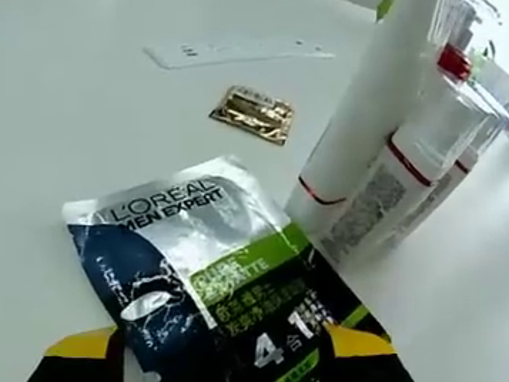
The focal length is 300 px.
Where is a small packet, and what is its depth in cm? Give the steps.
Location: (250, 110)
Opposite edges: (223, 99), (288, 126)
Size in the image = √((288 - 223)² + (126 - 99)²) = 70 px
Actual size ≈ 5.9 cm
Depth = focal length × actual size / size in the image = 300 × 5.9 / 70 = 25.3 cm
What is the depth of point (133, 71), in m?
0.255
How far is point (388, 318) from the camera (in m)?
0.147
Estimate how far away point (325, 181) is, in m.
0.138
